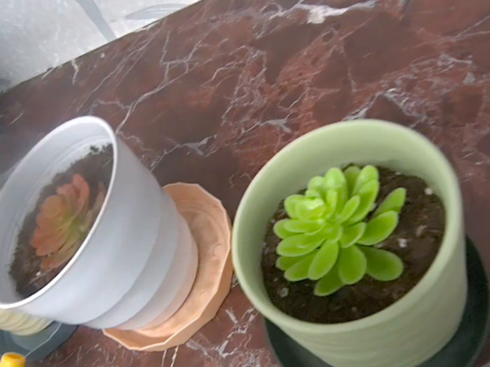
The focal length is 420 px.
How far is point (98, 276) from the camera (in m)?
0.244
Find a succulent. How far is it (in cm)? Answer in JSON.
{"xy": [328, 233], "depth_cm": 19.5}
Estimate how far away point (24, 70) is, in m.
0.721
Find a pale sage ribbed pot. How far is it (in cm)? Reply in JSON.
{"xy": [382, 344], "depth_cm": 18.1}
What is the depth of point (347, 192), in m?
0.208
